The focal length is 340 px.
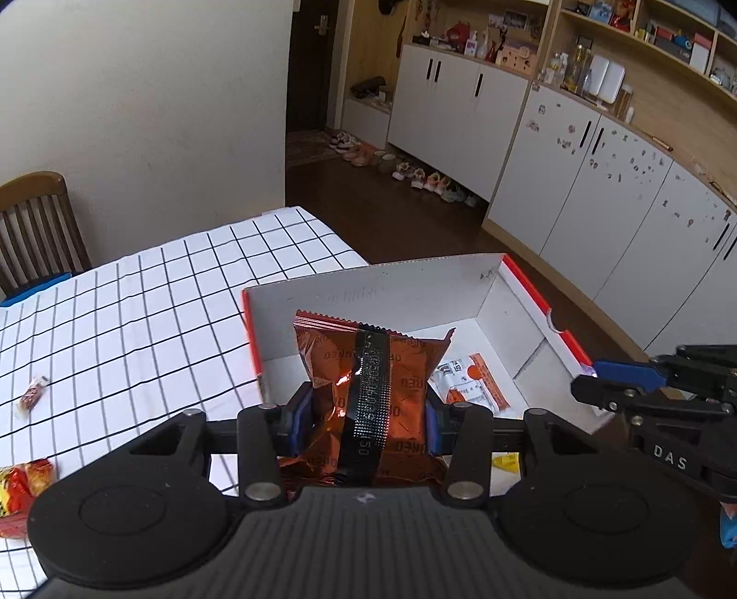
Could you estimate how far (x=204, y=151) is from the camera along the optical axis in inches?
37.70

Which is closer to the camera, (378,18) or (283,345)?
(283,345)

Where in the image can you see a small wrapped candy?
(32, 392)

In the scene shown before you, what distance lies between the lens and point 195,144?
919 millimetres

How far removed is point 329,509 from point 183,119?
1.14m

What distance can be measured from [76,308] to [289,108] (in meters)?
2.68

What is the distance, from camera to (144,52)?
60.7 centimetres

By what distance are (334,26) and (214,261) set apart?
108.78 inches

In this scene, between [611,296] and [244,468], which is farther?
[611,296]

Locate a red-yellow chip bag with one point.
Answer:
[19,489]

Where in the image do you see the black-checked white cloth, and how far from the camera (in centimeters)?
[138,323], 35.0 centimeters

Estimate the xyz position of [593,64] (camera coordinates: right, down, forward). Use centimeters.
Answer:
(119.9, -127.7, 117.0)

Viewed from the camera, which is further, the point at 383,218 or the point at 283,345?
the point at 383,218

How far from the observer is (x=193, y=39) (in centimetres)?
67.2

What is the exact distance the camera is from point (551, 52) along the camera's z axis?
1.19m

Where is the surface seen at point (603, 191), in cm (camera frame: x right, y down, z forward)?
(110.3, -53.3, 125.5)

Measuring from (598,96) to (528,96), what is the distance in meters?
0.41

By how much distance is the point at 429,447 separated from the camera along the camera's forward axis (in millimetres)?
103

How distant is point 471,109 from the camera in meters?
1.67

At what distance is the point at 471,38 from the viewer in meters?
1.68

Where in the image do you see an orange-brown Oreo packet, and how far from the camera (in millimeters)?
(369, 369), 124 millimeters
